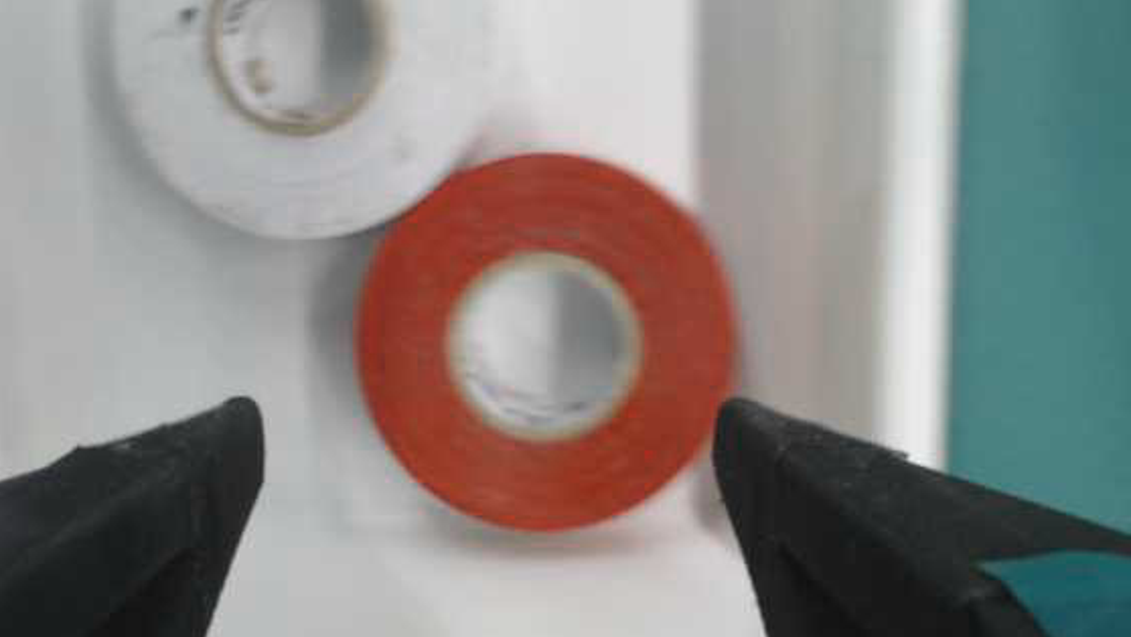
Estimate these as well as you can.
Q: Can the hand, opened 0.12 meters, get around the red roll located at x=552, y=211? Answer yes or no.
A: Yes
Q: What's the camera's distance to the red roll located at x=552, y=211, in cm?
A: 24.5 centimeters
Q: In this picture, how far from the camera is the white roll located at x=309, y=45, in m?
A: 0.262 meters
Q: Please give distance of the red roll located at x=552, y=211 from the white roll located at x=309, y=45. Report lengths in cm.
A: 6.3 centimeters
